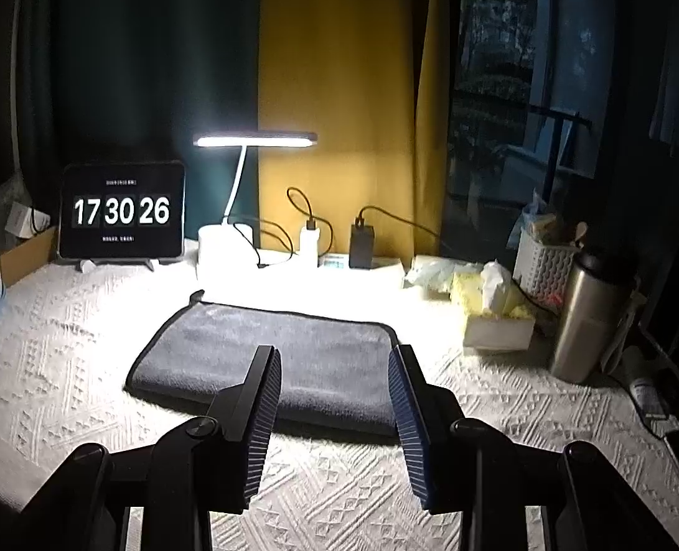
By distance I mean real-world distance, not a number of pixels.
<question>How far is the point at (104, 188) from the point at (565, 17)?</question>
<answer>roughly 198.5 centimeters</answer>
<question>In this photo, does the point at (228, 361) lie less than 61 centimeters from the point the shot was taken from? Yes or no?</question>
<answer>Yes</answer>
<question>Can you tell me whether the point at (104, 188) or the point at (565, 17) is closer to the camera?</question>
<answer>It looks like the point at (104, 188) is nearer.</answer>
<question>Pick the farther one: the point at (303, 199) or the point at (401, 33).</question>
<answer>The point at (303, 199), it's more distant.</answer>
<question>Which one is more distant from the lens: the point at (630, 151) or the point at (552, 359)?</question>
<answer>the point at (630, 151)</answer>
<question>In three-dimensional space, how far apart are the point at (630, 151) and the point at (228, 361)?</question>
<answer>Roughly 210.9 centimeters in a straight line.</answer>
